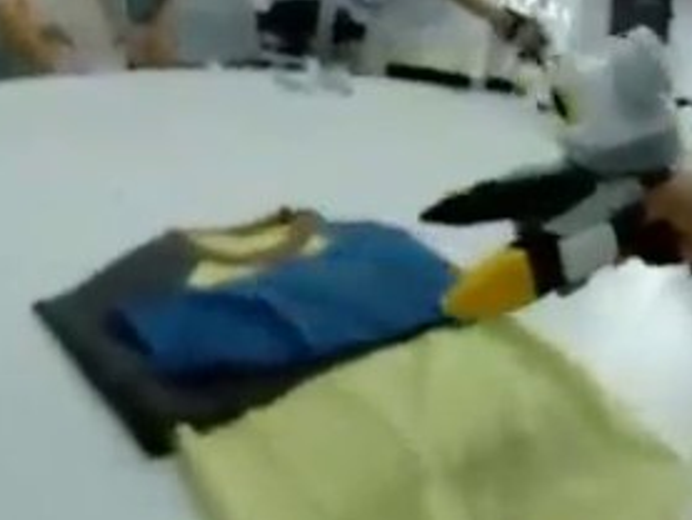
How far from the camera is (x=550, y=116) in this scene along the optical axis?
1.807 m

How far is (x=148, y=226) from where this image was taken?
44.9 centimetres

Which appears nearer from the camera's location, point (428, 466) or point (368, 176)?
point (428, 466)

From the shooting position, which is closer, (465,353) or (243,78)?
(465,353)

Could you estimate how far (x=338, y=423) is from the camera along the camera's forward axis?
30.2 centimetres

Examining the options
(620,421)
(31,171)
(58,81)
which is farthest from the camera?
(58,81)

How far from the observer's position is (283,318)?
0.364 metres

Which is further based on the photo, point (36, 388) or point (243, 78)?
point (243, 78)

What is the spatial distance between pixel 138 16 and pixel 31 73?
1.493 ft

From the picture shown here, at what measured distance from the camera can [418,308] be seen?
0.421 m

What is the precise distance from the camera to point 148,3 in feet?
4.615

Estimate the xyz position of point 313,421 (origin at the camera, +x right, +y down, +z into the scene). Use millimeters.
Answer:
(-17, 93, 299)

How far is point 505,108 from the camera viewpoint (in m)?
1.606

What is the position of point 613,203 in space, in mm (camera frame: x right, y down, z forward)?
(143, -32, 253)

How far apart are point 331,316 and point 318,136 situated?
1.578 feet

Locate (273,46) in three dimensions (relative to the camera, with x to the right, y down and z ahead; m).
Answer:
(-0.292, -1.020, 2.390)

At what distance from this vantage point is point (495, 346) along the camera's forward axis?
0.422 meters

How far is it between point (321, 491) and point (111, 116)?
0.654 metres

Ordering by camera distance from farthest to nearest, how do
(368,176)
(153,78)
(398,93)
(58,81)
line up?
(398,93) > (153,78) > (58,81) > (368,176)

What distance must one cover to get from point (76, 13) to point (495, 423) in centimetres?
141.7

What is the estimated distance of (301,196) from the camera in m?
0.584

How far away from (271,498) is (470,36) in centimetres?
172.1

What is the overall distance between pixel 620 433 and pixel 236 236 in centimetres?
36.7
